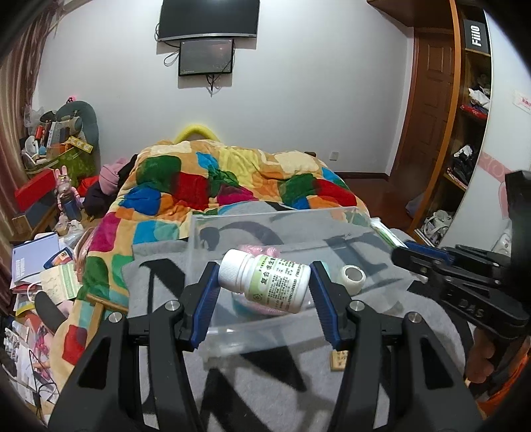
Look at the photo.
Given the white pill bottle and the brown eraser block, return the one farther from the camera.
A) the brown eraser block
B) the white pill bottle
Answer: A
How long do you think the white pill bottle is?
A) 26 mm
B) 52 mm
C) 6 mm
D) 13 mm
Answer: B
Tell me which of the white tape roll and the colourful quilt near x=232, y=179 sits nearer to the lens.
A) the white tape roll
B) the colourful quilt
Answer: A
